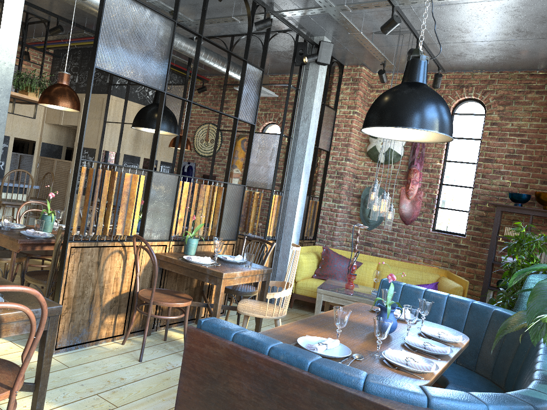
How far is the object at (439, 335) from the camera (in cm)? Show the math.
Opposite edges: (420, 331), (463, 338)
Actual size ≈ 27.4 cm
Size in the image = √((463 − 420)² + (338 − 331)²) = 44 px
Focal length ≈ 470 px
Depth = focal length × actual size / size in the image = 470 × 27.4 / 44 = 292.7 cm
